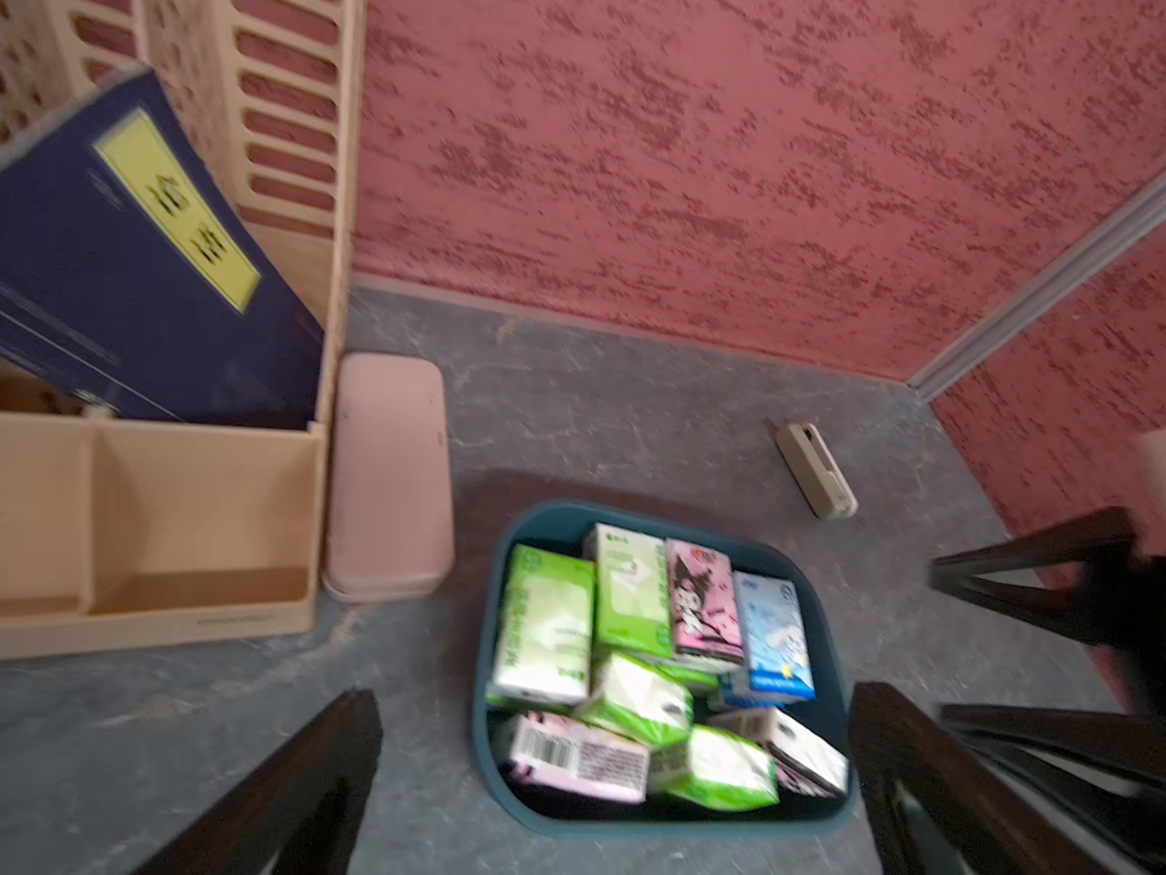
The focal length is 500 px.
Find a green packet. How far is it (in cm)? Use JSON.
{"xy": [716, 772], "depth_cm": 25.5}
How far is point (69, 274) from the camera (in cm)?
19.9
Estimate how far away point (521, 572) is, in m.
0.29
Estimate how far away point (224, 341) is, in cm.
26.9
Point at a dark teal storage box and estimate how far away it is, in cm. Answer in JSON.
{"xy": [555, 527], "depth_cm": 32.4}
